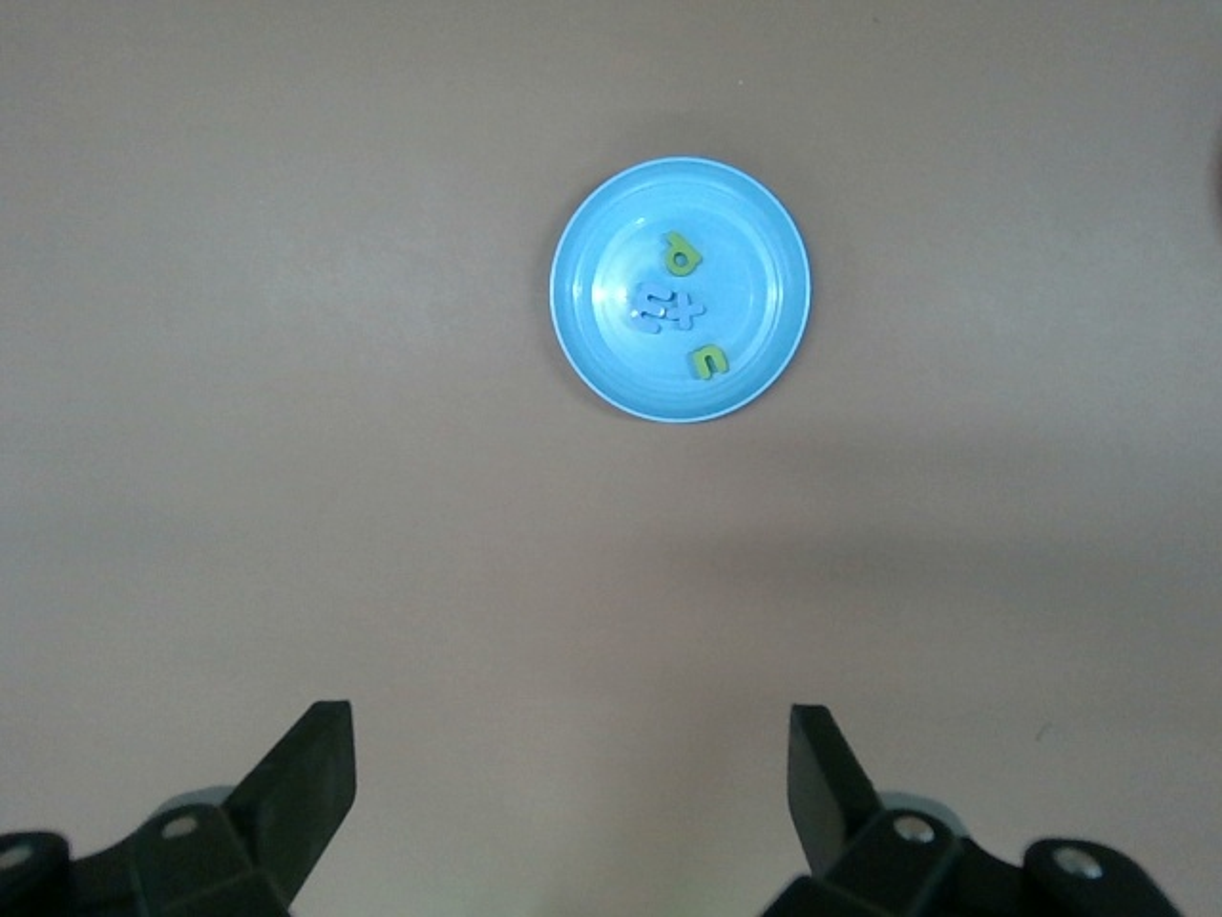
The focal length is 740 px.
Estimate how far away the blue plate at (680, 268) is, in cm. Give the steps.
Actual span ≈ 19.8 cm
Opposite edges: (681, 159), (681, 421)
Span in the image = 421 - 159 = 262 px
Distance from the camera = focal length × actual span / span in the image = 740 × 19.8 / 262 = 55.9 cm
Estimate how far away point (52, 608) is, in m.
0.642
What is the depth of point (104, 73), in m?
0.574
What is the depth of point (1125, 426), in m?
0.601
